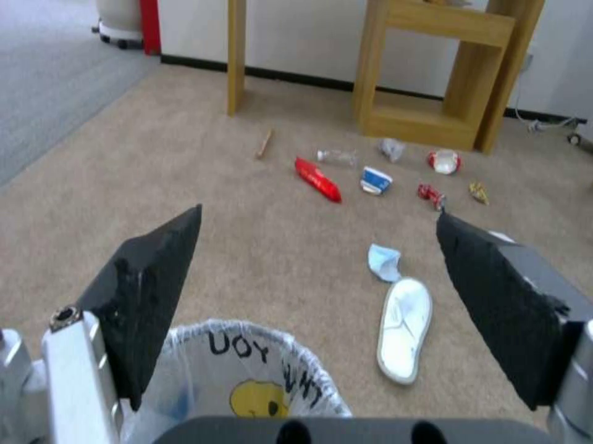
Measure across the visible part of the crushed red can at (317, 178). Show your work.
Actual size ≈ 21.4 cm
Edge pixels: (295, 160), (341, 198)
Size in the image = √((341 − 295)² + (198 − 160)²) = 60 px
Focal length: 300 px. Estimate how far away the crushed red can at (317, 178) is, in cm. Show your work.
Depth = focal length × actual size ÷ size in the image = 300 × 21.4 ÷ 60 = 107.0 cm
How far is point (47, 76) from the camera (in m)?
1.572
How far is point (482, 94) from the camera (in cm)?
149.7
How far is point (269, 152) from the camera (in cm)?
125.5
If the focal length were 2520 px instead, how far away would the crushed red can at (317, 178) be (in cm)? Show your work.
Depth = focal length × actual size ÷ size in the image = 2520 × 21.4 ÷ 60 = 898.8 cm
